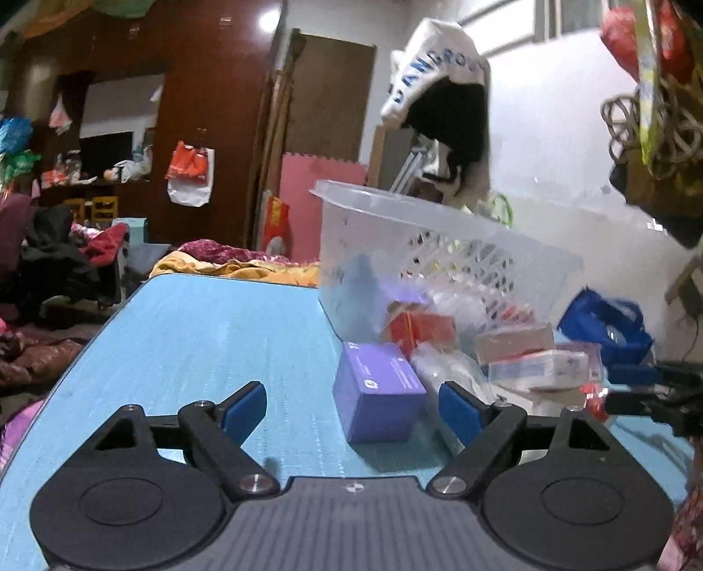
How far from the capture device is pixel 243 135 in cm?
198.1

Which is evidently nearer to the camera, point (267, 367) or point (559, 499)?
point (559, 499)

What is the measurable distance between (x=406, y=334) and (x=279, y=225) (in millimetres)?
2432

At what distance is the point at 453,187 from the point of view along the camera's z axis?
4.609ft

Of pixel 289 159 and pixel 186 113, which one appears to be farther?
pixel 289 159

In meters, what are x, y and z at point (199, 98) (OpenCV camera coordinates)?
(-1.084, -1.521, 1.782)

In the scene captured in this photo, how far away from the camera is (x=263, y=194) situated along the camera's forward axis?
239.4cm

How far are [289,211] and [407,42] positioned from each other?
6.369 ft

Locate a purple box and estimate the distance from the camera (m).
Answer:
[378,391], 0.166 m

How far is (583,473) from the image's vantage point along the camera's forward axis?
51 mm

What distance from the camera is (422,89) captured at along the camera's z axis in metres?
1.017

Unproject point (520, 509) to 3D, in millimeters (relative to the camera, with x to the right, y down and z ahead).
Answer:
(30, 35, 45)

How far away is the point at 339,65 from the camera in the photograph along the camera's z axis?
228.1 centimetres

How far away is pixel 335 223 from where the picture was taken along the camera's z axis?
10.92 inches

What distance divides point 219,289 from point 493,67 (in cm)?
155.9

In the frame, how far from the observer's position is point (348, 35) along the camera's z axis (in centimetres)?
216.0

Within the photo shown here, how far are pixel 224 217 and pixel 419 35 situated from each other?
5.813 feet

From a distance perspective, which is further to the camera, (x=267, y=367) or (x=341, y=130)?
(x=341, y=130)

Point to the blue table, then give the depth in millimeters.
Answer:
(198,343), 235 millimeters
